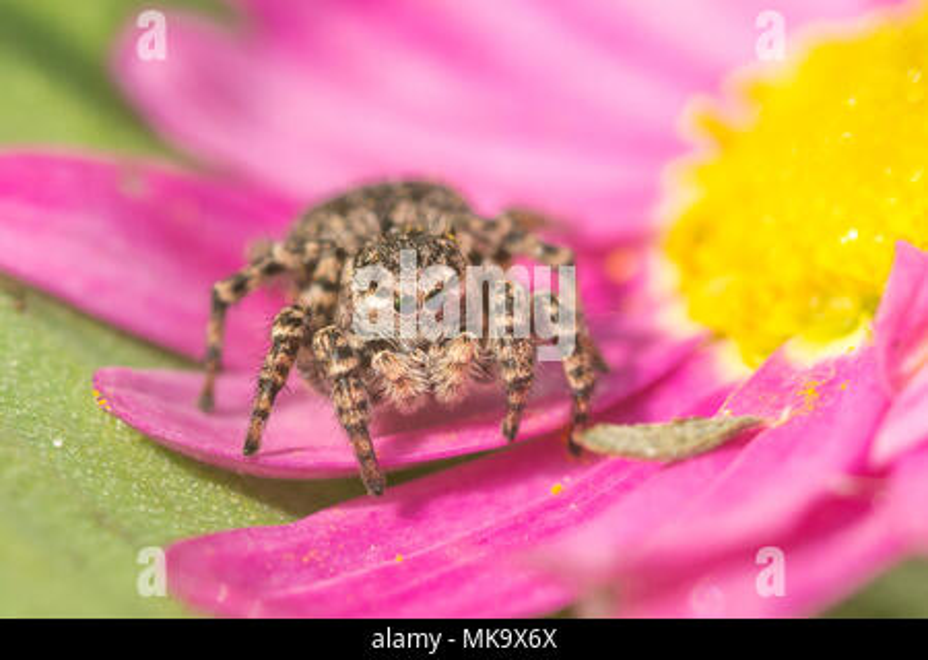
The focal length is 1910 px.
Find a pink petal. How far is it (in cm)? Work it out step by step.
Pixel: (396, 436)
Edges: (116, 415), (693, 345)
Size in pixels = √((693 - 116)² + (415 - 345)²) = 581 px
Actual size ≈ 1.1 cm
Depth = focal length · actual size / size in pixels = 1910 · 1.1 / 581 = 3.6 cm
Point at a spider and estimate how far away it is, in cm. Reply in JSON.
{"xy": [378, 355], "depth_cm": 3.5}
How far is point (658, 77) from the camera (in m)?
0.05
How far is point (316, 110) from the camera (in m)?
0.05
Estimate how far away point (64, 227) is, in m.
0.04
